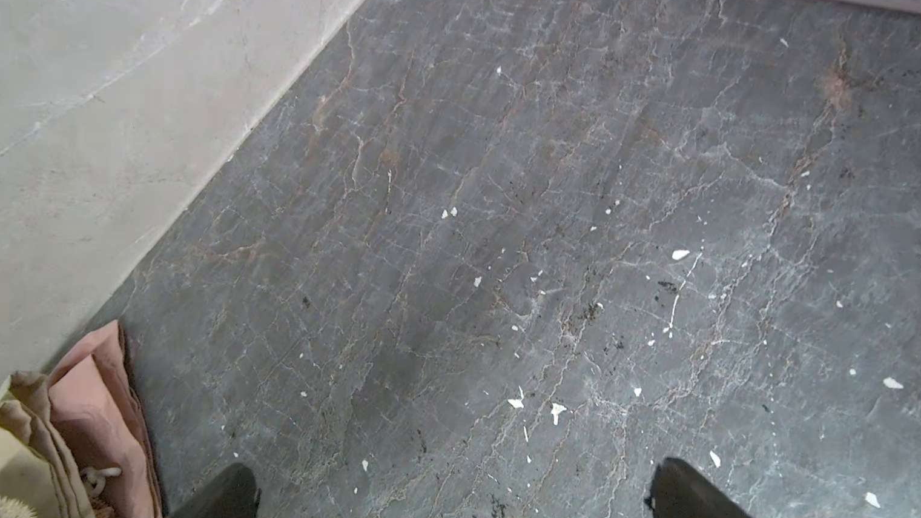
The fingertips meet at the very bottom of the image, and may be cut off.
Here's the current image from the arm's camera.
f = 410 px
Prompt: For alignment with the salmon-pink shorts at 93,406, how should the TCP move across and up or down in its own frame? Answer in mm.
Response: 298mm to the left; 165mm down

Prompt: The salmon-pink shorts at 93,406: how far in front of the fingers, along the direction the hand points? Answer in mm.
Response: about 196mm

